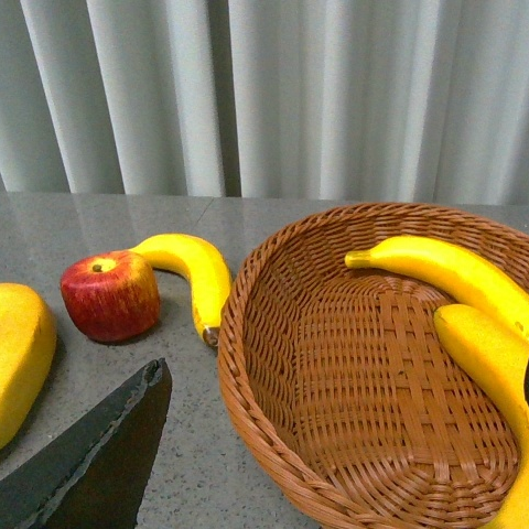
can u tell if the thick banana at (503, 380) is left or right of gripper right
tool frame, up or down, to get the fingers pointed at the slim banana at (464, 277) down
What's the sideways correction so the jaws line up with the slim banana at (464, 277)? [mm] 126 to the right
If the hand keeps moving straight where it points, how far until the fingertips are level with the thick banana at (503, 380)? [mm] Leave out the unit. 120
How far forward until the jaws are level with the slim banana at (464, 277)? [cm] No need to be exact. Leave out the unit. 23
